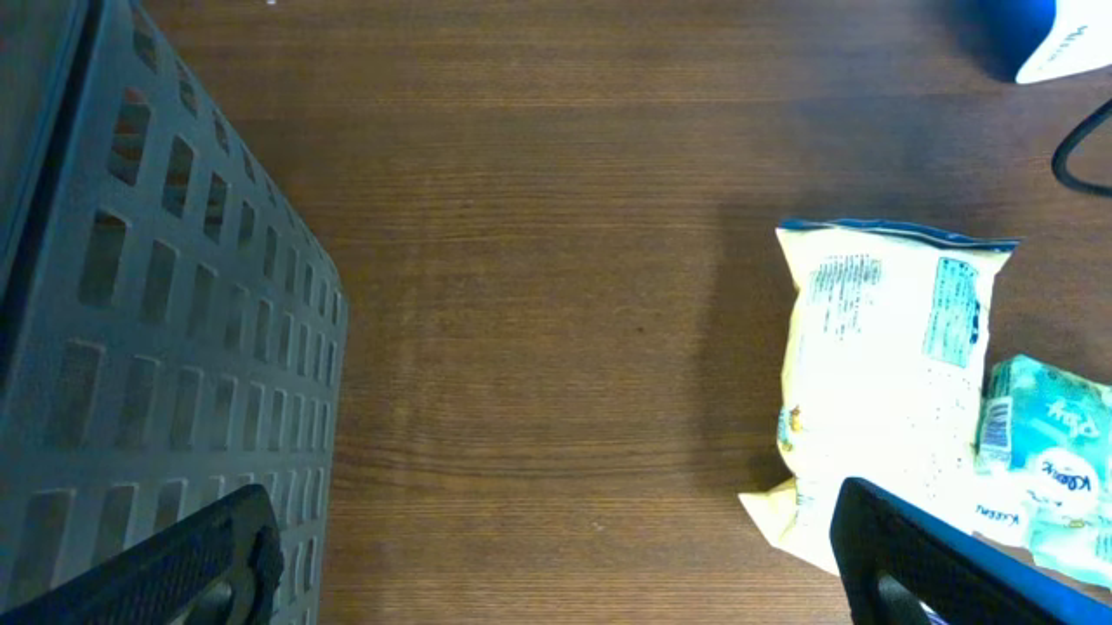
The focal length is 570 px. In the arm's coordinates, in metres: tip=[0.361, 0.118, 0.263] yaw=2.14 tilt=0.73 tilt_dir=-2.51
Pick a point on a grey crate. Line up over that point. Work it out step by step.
Grey crate: pixel (157, 348)
Where the gripper would land: (580, 482)
Error right in the image ≈ -0.128 m
Error up in the image ≈ 0.041 m
Image right, in the arm's axes = (cos(yaw), sin(yaw)) = (cos(2.14), sin(2.14)) = (-0.539, 0.842)
Image up, in the arm's axes = (-sin(yaw), cos(yaw)) = (-0.842, -0.539)
Move = error right × image right + error up × image up = -0.128 × (-0.539, 0.842) + 0.041 × (-0.842, -0.539) = (0.034, -0.130) m
New position = tip + move = (0.361, 0.118) + (0.034, -0.130) = (0.395, -0.012) m
Length of the move = √(0.034² + (-0.130)²) = 0.134 m
Already lined up (within 0.02 m)? 0.134 ≥ 0.02, so no
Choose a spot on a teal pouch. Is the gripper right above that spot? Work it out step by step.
Teal pouch: pixel (1052, 433)
Where the gripper would land: (580, 482)
Error right in the image ≈ 0.257 m
Error up in the image ≈ 0.029 m
Image right, in the arm's axes = (cos(yaw), sin(yaw)) = (cos(2.14), sin(2.14)) = (-0.539, 0.842)
Image up, in the arm's axes = (-sin(yaw), cos(yaw)) = (-0.842, -0.539)
Move = error right × image right + error up × image up = 0.257 × (-0.539, 0.842) + 0.029 × (-0.842, -0.539) = (-0.163, 0.201) m
New position = tip + move = (0.361, 0.118) + (-0.163, 0.201) = (0.198, 0.319) m
Length of the move = √((-0.163)² + 0.201²) = 0.259 m
Lined up (within 0.02 m)? 0.259 ≥ 0.02, so no
